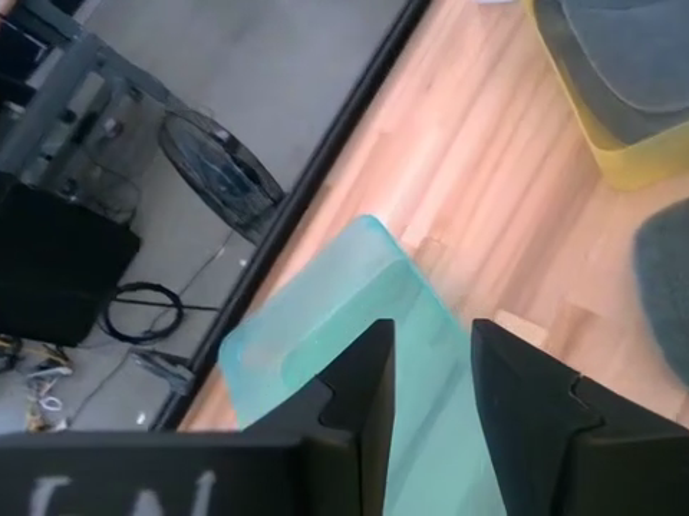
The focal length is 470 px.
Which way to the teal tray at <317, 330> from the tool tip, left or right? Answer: Left.
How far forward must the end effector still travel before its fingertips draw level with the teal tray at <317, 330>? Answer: 30.0 cm.
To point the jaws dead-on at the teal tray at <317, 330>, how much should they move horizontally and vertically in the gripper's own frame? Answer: 8.3 cm left, 15.8 cm down.
